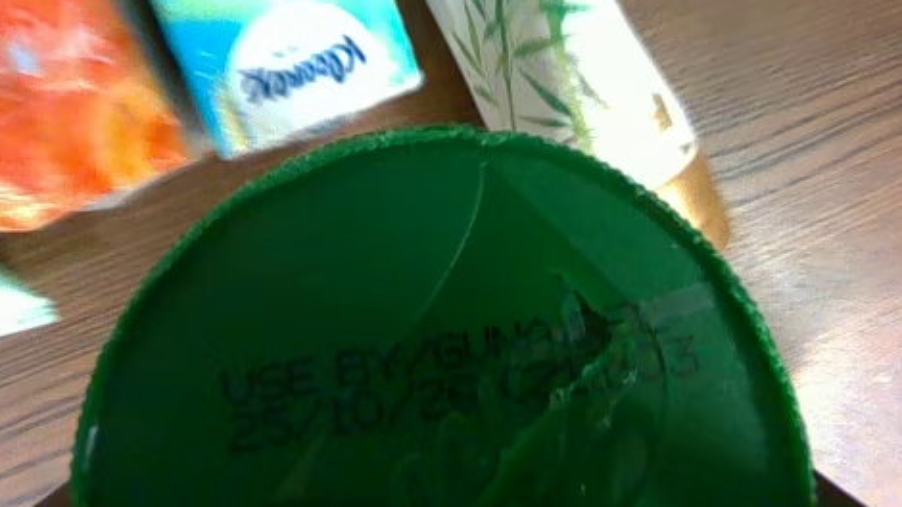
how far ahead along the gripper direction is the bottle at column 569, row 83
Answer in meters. 0.067
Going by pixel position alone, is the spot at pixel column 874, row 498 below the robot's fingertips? yes
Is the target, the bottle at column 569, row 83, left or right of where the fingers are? right
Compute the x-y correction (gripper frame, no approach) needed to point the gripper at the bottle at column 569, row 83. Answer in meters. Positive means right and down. 0.028, -0.033
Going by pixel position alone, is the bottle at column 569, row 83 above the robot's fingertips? yes
